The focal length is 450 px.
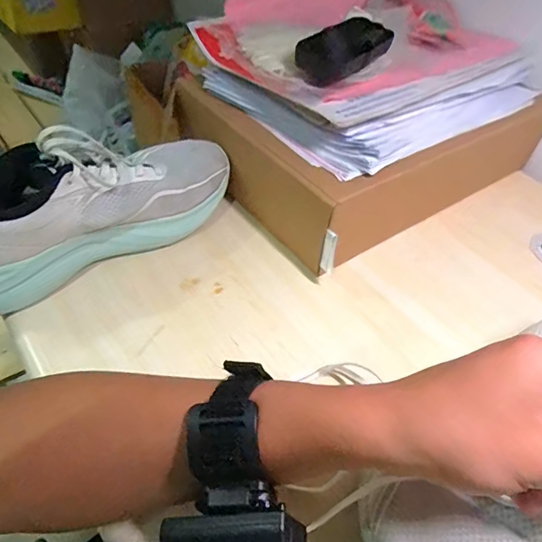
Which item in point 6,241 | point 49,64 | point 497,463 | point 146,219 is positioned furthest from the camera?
point 49,64

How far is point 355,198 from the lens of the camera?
38.0 centimetres

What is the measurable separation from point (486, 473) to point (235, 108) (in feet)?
1.303

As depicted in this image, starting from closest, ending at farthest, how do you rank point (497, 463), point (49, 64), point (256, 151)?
point (497, 463)
point (256, 151)
point (49, 64)

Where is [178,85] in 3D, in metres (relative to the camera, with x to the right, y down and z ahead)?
(-0.099, -0.198, 0.492)

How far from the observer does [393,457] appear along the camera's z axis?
7.74 inches

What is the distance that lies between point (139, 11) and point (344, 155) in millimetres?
1018

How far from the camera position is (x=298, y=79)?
440mm

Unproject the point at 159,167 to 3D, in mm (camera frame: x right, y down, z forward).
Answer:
(-101, -92, 407)

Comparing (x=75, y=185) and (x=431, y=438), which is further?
(x=75, y=185)

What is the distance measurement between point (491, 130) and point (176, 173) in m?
0.311

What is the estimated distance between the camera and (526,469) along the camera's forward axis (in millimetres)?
188

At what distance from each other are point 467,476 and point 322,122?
31.4 centimetres

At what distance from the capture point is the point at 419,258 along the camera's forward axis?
0.444 metres

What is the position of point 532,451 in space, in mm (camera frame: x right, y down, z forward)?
(110, 76, 189)

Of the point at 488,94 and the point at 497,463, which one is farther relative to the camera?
the point at 488,94

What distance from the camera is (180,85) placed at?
1.615 feet

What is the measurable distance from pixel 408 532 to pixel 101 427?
0.168 metres

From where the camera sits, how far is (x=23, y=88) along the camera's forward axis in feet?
4.158

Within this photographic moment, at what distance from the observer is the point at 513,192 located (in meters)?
0.551

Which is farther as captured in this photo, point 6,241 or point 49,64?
point 49,64

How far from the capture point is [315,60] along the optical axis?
43.9 cm

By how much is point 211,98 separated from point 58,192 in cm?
21.1
